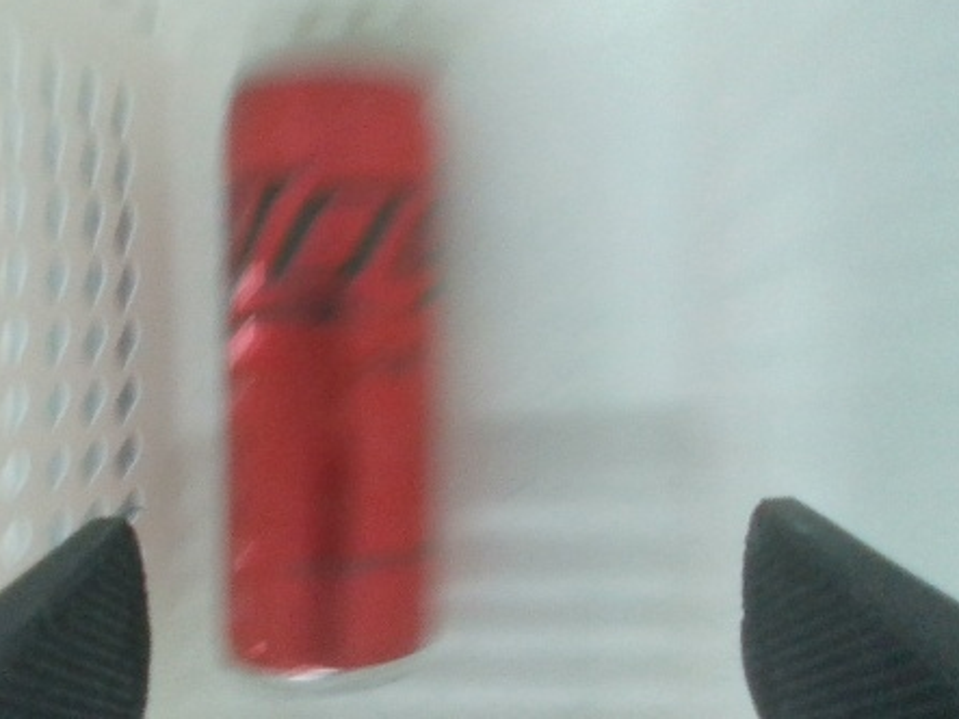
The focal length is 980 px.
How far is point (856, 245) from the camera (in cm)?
26.3
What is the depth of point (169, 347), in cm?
28.1
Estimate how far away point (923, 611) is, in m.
0.088
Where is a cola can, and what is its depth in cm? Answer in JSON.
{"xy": [334, 362], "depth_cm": 21.8}
